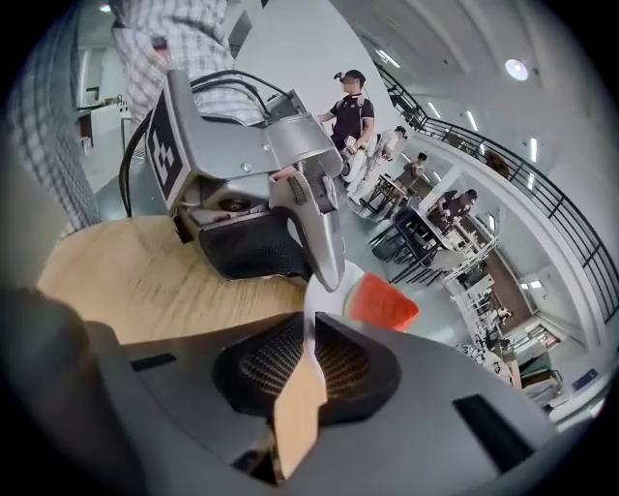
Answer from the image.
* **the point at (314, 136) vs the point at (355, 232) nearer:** The point at (314, 136)
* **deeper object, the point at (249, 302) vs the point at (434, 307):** The point at (434, 307)
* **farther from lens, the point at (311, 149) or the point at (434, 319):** The point at (434, 319)
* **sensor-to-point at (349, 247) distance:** 1.59 m
